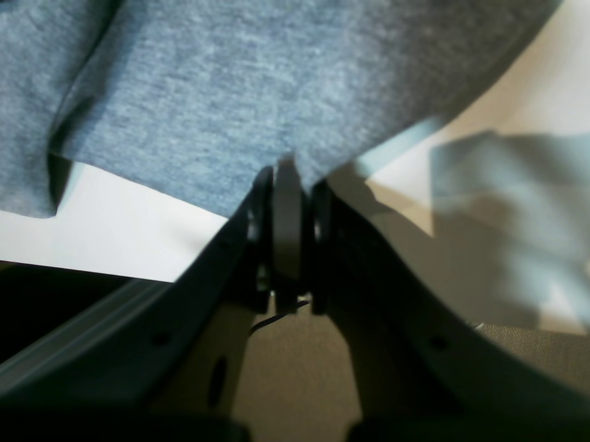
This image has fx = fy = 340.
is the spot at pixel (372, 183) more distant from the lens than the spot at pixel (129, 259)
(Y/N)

N

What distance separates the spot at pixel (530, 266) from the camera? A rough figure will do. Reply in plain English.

The spot at pixel (530, 266) has a depth from the camera of 4in.

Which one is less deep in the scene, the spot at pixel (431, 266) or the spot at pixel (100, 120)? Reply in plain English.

Of the two, the spot at pixel (431, 266) and the spot at pixel (100, 120), the one nearest the camera is the spot at pixel (431, 266).

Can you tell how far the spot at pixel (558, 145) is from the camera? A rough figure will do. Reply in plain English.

In this image, the depth of the spot at pixel (558, 145) is roughly 3in.

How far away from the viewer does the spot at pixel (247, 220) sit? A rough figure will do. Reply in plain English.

The spot at pixel (247, 220) lies at roughly 4in from the camera.

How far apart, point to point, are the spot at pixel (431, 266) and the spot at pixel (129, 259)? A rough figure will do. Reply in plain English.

The spot at pixel (129, 259) lies at a distance from the spot at pixel (431, 266) of about 6in.

